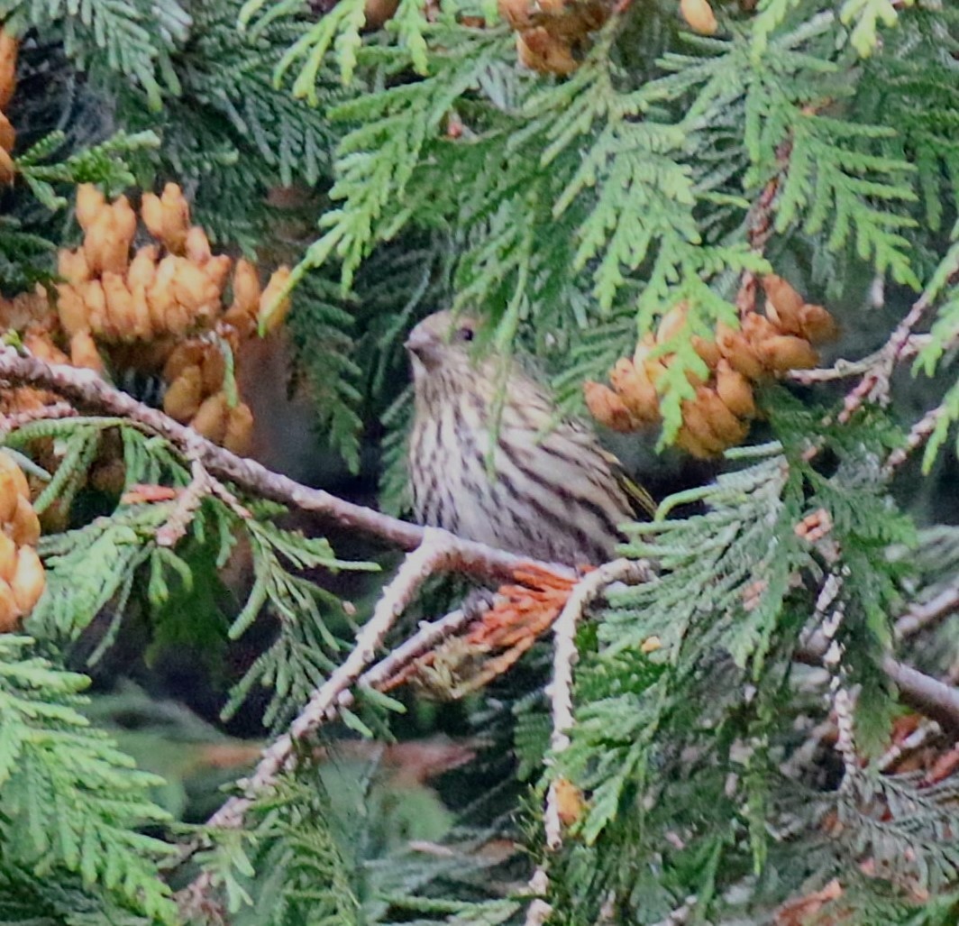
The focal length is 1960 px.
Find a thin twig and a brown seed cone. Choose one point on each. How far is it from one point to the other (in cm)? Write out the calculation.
Thin twig: pixel (345, 681), depth ~ 42.4 cm
Brown seed cone: pixel (162, 295), depth ~ 49.1 cm
Difference in the image plane ~ 10.2 cm
Depth difference = 49.1 - 42.4 = 6.7 cm
Straight-line distance = sqrt(difference in the image plane**2 + depth difference**2) = sqrt(10.2**2 + 6.7**2) = 12.2 cm
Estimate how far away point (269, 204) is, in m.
0.560
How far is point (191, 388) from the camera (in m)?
0.510
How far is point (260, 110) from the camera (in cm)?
54.1
